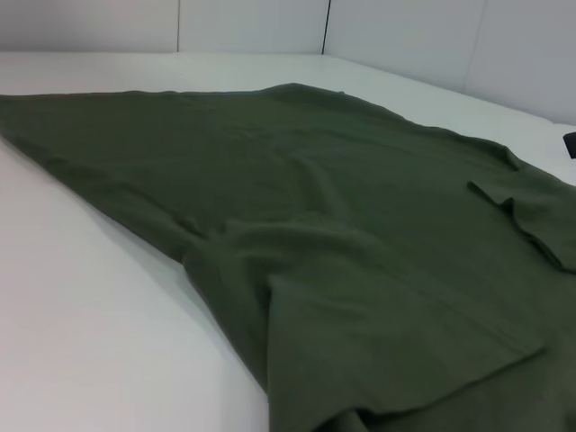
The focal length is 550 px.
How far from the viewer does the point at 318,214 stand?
43.5 cm

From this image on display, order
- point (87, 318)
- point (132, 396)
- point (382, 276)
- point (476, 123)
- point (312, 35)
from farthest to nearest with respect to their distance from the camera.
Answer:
point (312, 35), point (476, 123), point (382, 276), point (87, 318), point (132, 396)

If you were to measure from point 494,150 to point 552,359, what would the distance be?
0.389 m

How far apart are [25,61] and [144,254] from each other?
64.2cm

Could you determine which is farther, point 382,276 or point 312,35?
point 312,35

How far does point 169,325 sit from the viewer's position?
0.287 meters

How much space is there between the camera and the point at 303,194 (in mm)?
477

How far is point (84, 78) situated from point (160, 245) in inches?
20.72

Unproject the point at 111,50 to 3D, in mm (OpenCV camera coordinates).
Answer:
(-309, -307, 1003)

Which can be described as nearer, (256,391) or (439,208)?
(256,391)

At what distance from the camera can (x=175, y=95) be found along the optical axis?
754 mm

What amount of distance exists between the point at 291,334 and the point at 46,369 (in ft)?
0.386

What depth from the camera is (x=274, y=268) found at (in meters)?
0.347

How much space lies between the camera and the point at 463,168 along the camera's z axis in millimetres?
591

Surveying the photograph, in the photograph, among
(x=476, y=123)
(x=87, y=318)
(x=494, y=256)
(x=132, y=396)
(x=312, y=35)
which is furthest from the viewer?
(x=312, y=35)

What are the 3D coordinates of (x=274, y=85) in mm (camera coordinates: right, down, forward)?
(-13, -222, 909)

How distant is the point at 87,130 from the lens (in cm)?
57.9

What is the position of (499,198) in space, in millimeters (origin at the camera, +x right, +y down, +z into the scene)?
(203, -20, 514)

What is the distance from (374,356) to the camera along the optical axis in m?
0.282

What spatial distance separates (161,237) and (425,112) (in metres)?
0.597

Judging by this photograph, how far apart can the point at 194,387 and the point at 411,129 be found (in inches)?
22.11

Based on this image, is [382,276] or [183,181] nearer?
[382,276]

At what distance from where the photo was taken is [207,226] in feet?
1.301
